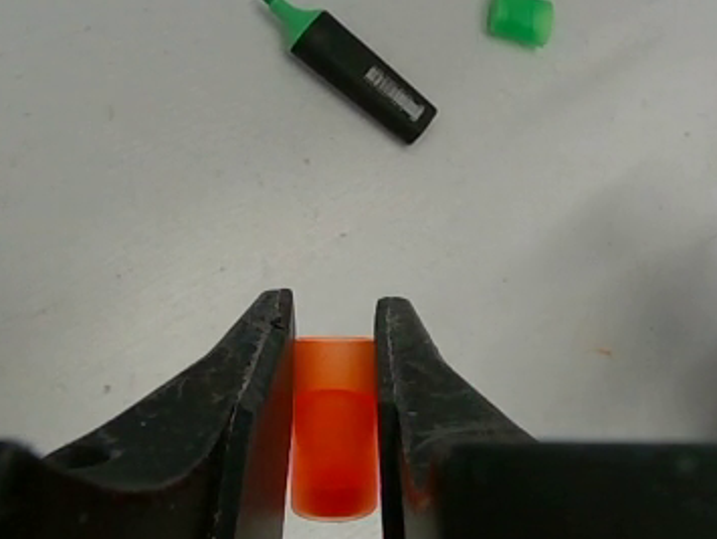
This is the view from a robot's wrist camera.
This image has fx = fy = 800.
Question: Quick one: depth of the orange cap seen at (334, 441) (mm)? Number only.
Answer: 117

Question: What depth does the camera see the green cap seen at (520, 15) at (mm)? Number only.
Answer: 408

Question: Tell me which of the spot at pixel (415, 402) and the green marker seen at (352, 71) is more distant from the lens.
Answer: green marker seen at (352, 71)

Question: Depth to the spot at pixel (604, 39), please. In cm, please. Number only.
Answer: 43.7

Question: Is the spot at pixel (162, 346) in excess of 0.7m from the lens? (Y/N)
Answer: N.

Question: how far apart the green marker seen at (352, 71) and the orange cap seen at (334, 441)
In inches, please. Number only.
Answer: 11.0

